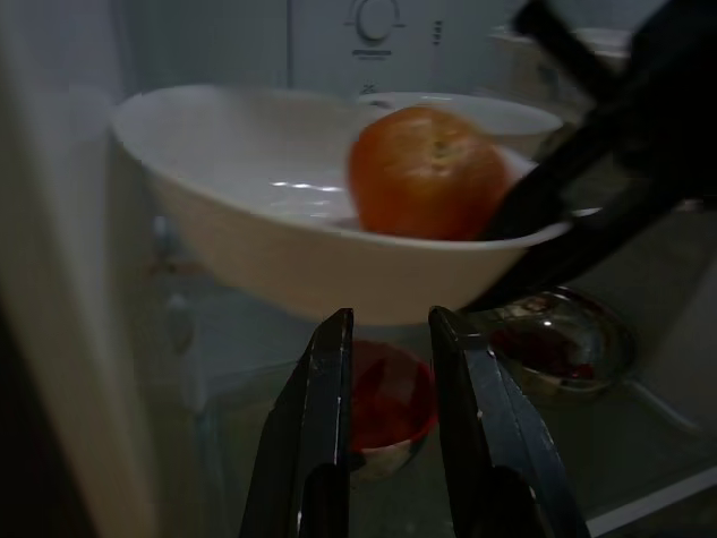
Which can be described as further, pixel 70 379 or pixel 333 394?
pixel 70 379

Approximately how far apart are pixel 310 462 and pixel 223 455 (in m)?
0.379

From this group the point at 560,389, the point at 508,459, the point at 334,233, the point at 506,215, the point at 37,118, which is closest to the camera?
the point at 508,459

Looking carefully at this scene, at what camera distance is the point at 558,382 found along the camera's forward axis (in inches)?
15.67

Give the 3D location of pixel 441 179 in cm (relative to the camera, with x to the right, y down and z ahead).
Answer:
(3.1, -3.4, 17.2)

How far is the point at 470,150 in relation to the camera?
0.178 m

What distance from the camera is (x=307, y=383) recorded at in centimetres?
7.7

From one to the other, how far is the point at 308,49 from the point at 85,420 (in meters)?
0.440

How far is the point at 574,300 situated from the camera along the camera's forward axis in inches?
19.74

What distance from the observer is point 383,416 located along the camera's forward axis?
39.2 cm

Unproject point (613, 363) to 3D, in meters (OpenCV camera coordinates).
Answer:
(0.249, 0.092, 0.444)

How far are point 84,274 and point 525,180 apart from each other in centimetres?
14.2

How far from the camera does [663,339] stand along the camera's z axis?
0.468 meters

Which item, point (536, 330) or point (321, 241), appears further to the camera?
point (536, 330)

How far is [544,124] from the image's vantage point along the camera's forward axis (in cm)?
33.8

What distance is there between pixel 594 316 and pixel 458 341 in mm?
467

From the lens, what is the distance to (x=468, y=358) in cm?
8.0

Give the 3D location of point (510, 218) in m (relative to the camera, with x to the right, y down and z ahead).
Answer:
(0.056, -0.019, 0.168)

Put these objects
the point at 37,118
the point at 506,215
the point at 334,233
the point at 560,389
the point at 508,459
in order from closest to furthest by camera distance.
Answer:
the point at 508,459 → the point at 37,118 → the point at 334,233 → the point at 506,215 → the point at 560,389

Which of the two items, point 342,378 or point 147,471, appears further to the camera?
point 147,471

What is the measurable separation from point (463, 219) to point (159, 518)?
15.0 cm

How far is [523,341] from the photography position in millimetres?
490
